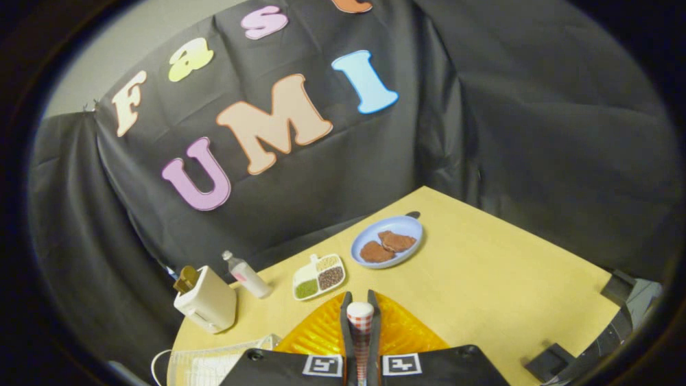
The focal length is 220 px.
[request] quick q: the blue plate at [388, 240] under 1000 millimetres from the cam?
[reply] Yes.
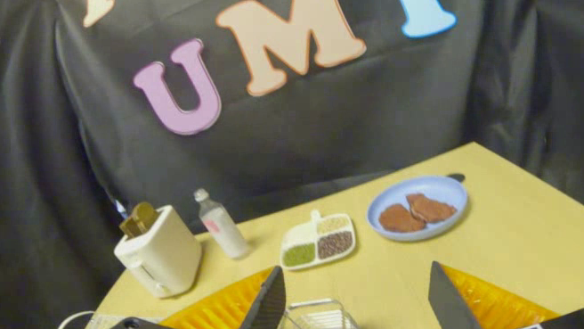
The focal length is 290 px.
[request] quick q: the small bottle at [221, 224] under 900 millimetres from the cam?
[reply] Yes.
